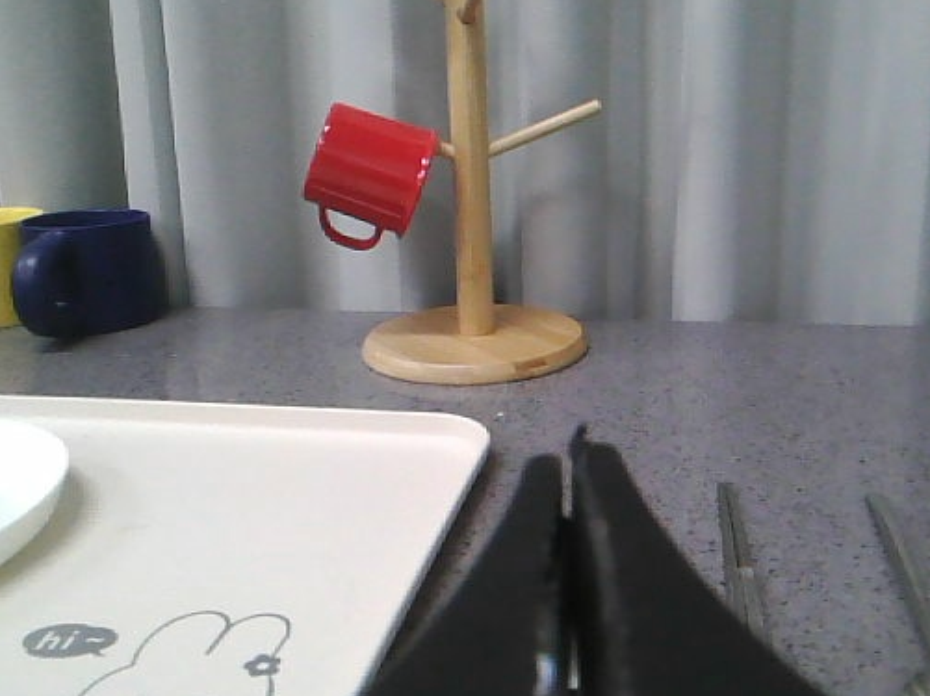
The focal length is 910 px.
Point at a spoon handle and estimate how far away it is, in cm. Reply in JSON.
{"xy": [906, 572], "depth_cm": 34.4}
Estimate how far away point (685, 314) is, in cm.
68.0
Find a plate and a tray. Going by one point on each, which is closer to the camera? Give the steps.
Plate: at (15, 457), depth ~ 43.2 cm
Tray: at (221, 572), depth ~ 35.0 cm
Compare the depths: 35.0 < 43.2
Closer: tray
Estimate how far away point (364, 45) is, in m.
0.668
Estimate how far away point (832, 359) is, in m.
0.592
